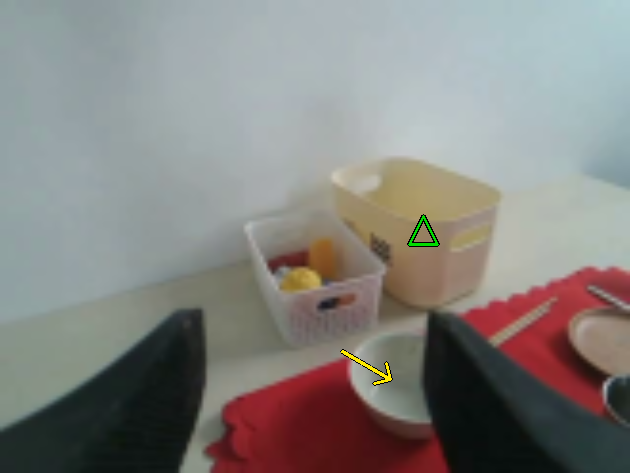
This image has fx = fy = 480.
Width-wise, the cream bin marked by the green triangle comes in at 0.223 meters.
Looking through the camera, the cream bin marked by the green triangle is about 0.614 meters away.
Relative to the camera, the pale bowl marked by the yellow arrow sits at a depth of 0.542 meters.
